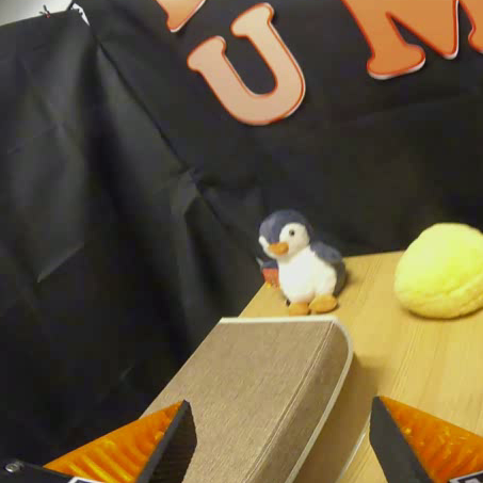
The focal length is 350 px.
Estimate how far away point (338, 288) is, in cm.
67.6
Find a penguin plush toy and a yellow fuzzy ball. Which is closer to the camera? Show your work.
Penguin plush toy: pixel (311, 271), depth ≈ 65.1 cm
Yellow fuzzy ball: pixel (449, 262), depth ≈ 46.0 cm
Depths: 46.0 < 65.1
Answer: yellow fuzzy ball
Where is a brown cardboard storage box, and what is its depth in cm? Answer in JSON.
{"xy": [259, 377], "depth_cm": 34.3}
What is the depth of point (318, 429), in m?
0.313
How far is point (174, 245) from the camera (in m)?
1.004
